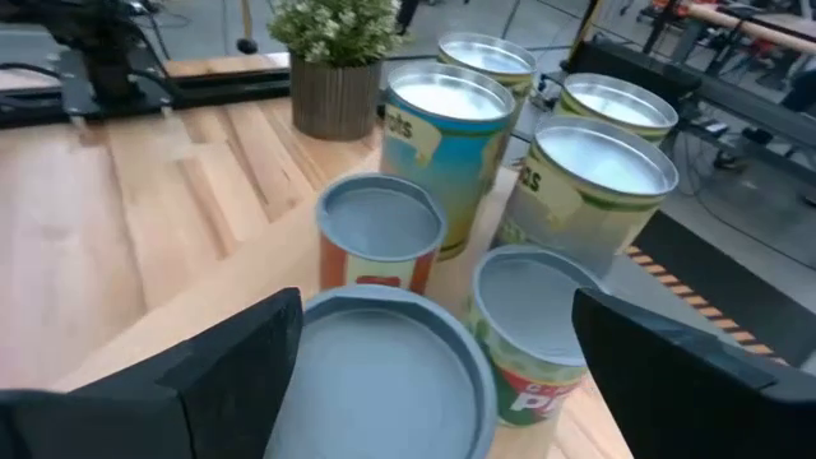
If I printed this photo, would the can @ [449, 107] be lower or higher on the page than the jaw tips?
higher

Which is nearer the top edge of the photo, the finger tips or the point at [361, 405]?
the finger tips

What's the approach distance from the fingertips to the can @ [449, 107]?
~12.0 cm

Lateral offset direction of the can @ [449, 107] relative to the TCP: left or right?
right

